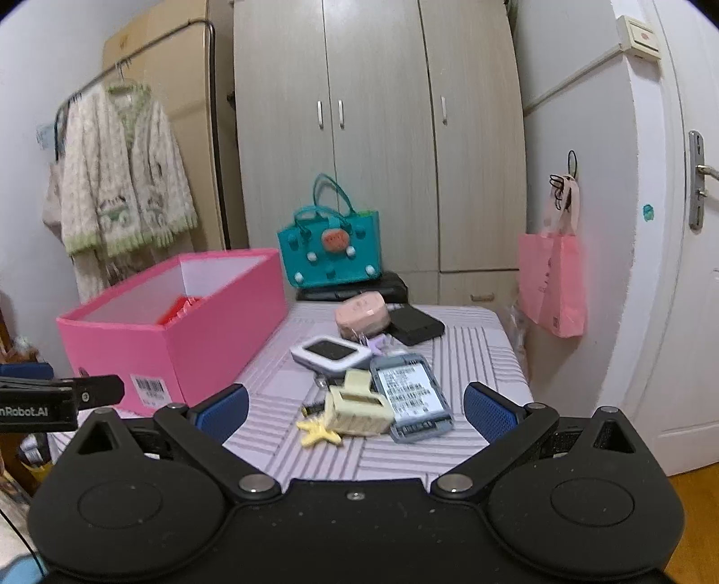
With depth measured from the camera, does `depth(the yellow star clip) > depth(the teal handbag)` hold?
no

Which would a lidar pulse from the camera bounce back from sooner: the teal handbag or the yellow star clip?
the yellow star clip

To look directly at the pink box at (185, 360), should a person facing the camera head-on turn left or right?
right

